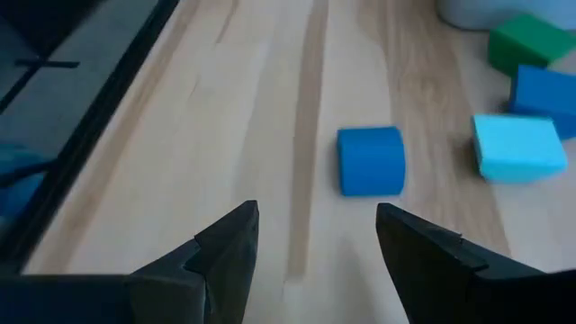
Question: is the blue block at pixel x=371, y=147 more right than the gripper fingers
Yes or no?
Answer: Yes.

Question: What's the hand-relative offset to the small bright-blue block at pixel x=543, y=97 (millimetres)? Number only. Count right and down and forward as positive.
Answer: [119, -35, 56]

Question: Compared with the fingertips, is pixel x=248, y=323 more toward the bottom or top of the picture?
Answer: Bottom.

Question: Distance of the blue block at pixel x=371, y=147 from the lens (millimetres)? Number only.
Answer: 144

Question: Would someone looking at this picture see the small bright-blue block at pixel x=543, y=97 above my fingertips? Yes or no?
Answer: Yes.

